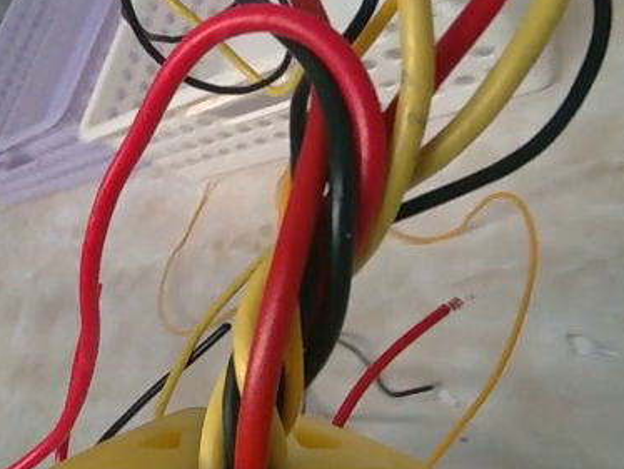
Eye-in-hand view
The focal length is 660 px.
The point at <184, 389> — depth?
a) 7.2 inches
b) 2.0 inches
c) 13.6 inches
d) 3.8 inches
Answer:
c)
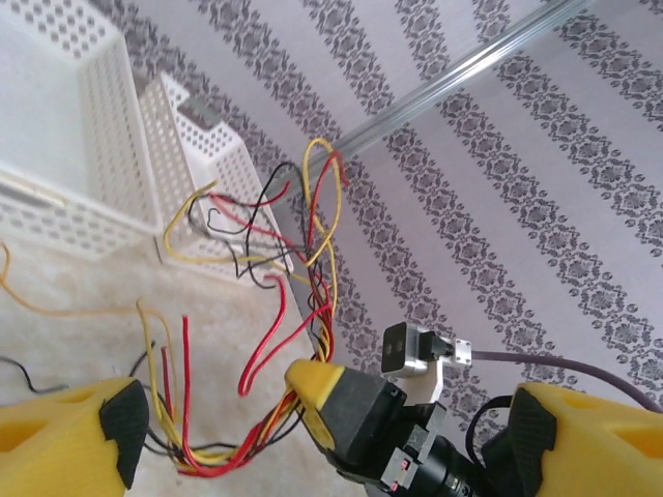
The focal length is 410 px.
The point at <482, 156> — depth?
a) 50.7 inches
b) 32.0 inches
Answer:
b)
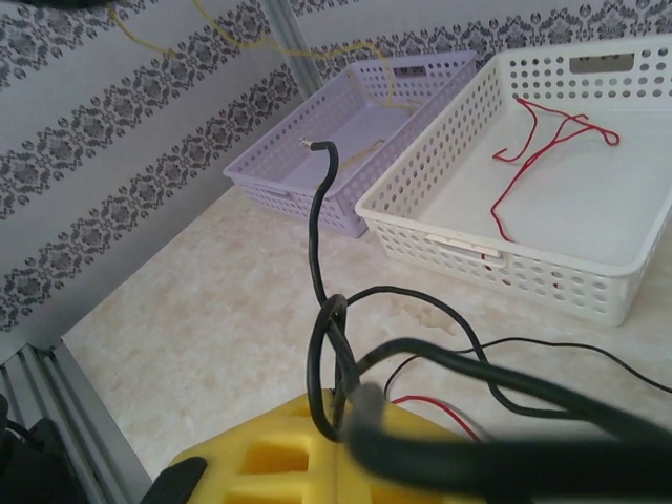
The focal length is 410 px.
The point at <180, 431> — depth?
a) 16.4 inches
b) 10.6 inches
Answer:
a)
